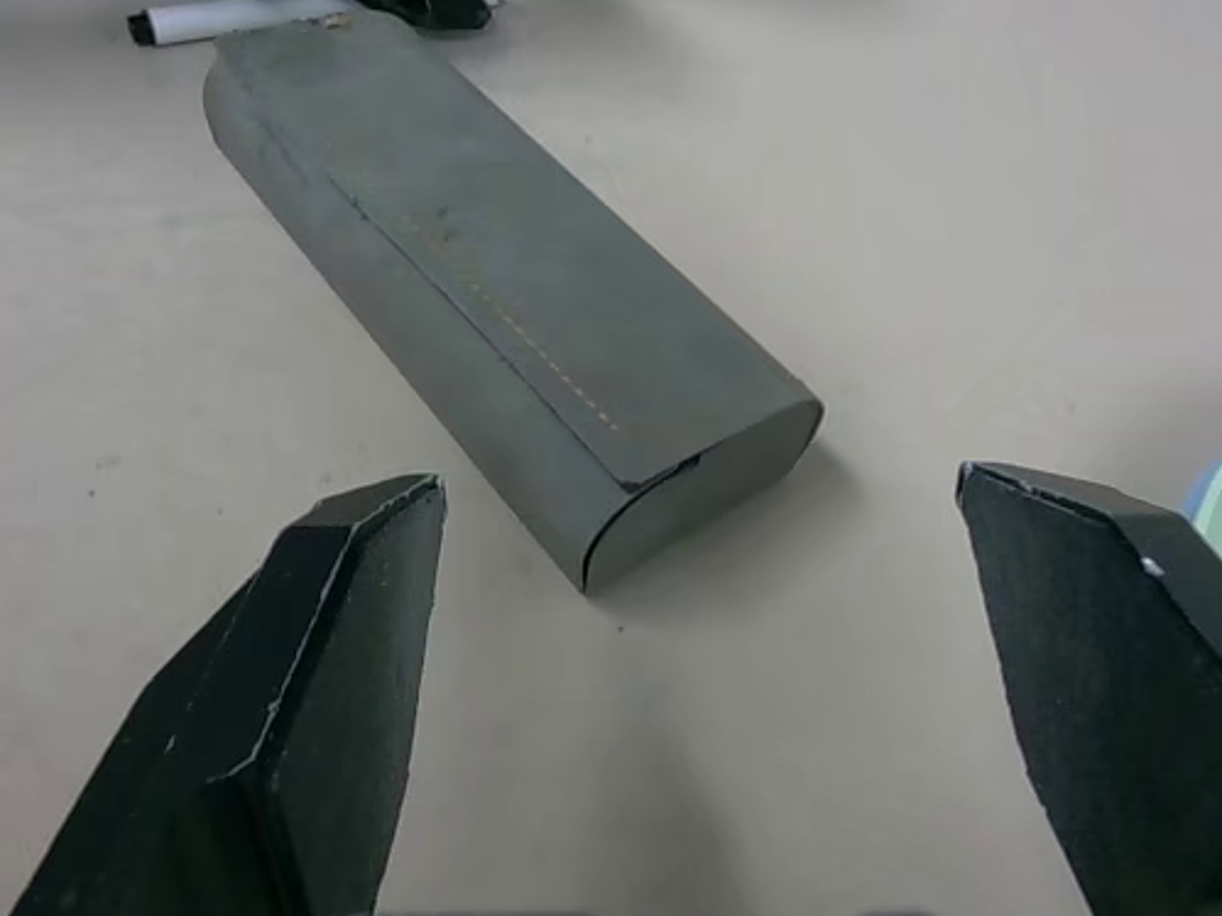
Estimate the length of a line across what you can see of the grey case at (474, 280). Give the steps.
Actual size ≈ 5.2 cm
Edge pixels: (387, 353), (586, 189)
Size in the image = sqrt((586 - 387)^2 + (353 - 189)^2) = 258 px
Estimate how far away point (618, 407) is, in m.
0.157
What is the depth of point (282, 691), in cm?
6.4
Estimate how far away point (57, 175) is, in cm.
21.2
